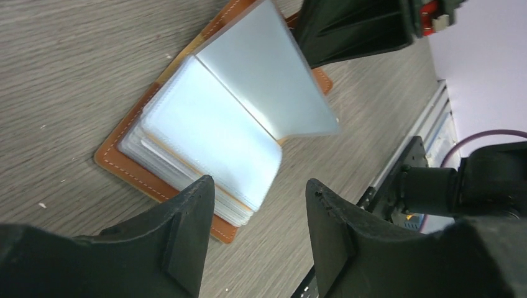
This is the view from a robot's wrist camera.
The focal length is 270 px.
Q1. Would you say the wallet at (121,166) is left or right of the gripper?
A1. left

